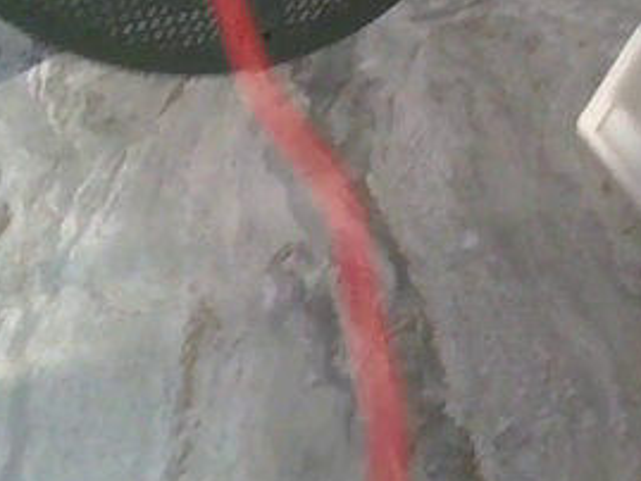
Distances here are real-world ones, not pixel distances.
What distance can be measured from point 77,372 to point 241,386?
0.102 meters

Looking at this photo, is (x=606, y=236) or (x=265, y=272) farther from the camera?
(x=265, y=272)

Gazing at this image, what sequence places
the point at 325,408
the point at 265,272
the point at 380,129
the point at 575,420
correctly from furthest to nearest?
the point at 380,129 → the point at 265,272 → the point at 325,408 → the point at 575,420

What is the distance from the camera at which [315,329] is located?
502 mm

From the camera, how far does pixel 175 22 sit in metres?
0.315

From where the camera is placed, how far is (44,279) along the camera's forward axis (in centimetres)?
58.6

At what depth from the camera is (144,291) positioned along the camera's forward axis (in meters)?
0.556

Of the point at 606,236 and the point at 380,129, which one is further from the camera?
the point at 380,129

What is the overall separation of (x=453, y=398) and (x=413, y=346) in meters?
0.039

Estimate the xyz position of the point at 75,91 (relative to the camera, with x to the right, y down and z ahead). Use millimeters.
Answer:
(-181, -111, 707)

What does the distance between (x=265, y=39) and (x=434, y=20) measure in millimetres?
343

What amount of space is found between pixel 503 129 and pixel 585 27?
10.3 cm

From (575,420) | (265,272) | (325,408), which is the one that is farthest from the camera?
(265,272)

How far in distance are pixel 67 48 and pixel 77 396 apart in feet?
0.850

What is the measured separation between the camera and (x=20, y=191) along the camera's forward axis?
647 millimetres

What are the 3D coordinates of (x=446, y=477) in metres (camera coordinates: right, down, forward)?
(0.059, 0.109, 0.428)

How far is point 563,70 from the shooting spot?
0.577 metres

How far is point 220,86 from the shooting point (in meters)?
0.661

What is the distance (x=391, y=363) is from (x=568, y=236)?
11.8 cm

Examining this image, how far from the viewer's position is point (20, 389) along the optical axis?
1.757 feet

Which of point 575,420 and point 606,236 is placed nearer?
point 575,420

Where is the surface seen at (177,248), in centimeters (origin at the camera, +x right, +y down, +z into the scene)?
(-8.5, 0.5, 57.2)

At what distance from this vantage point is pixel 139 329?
53.8 centimetres
